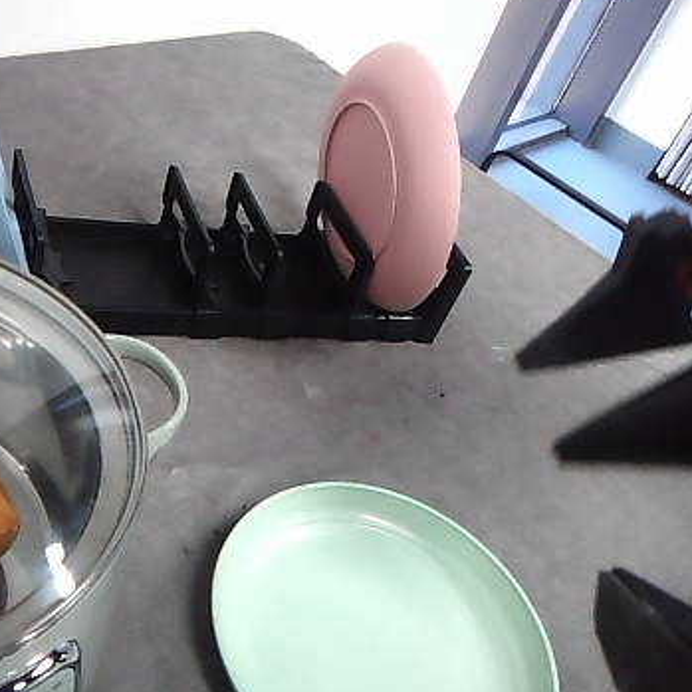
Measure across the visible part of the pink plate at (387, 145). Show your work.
True span ≈ 19.0 cm
Opposite edges: (389, 46), (389, 308)
Span in the image = 308 - 46 = 262 px
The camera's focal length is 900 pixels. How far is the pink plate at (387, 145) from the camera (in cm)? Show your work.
Depth = focal length * true span / span in the image = 900 * 19.0 / 262 = 65.3 cm
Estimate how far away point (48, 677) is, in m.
0.323
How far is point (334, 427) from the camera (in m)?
0.646
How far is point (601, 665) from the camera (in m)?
0.559
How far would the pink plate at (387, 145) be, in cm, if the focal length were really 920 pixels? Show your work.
Depth = focal length * true span / span in the image = 920 * 19.0 / 262 = 66.7 cm
